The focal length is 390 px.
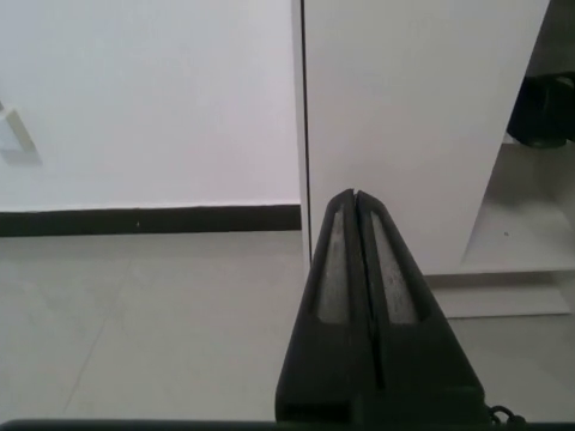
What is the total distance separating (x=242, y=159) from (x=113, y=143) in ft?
0.720

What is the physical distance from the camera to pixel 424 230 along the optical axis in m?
0.499

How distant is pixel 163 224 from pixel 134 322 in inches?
7.97

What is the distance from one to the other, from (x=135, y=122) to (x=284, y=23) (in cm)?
29.5

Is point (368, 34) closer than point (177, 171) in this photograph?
Yes

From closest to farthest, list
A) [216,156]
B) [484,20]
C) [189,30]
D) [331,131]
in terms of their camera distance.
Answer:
[484,20] → [331,131] → [189,30] → [216,156]

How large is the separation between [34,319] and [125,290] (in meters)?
0.145

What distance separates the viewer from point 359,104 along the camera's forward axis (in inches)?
15.36

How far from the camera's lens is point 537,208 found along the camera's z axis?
0.609m

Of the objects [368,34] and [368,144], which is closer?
[368,34]

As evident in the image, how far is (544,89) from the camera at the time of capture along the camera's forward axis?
48.2 centimetres

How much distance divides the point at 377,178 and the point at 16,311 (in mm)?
646

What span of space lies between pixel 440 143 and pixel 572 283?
1.303 ft

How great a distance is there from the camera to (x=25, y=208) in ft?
2.569

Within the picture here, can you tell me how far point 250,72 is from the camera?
2.011 feet

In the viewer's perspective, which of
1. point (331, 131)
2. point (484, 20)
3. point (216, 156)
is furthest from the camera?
point (216, 156)

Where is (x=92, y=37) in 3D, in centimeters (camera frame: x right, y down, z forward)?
(-28.2, -25.9, 59.4)

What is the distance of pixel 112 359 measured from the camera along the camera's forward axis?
24.33 inches

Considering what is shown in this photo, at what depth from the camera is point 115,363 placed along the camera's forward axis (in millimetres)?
614

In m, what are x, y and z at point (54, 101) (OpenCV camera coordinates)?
(-0.369, -0.182, 0.655)

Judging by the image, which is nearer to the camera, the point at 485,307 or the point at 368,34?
the point at 368,34

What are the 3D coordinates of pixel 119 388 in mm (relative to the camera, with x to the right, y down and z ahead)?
(-244, 252, 585)

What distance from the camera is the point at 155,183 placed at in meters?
0.742
